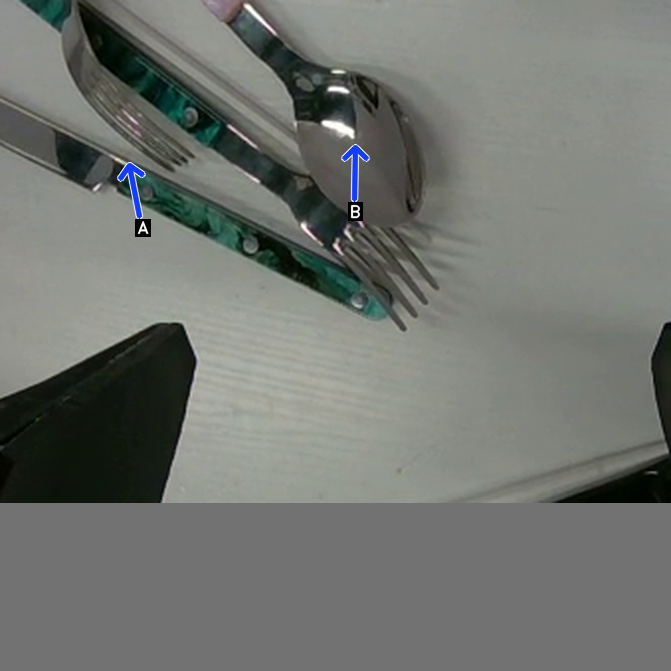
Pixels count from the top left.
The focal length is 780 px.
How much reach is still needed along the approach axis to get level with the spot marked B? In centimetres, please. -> Roughly 11.1 cm
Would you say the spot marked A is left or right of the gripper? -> Left
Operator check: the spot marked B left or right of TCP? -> Left
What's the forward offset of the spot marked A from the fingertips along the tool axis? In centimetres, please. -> Roughly 13.3 cm
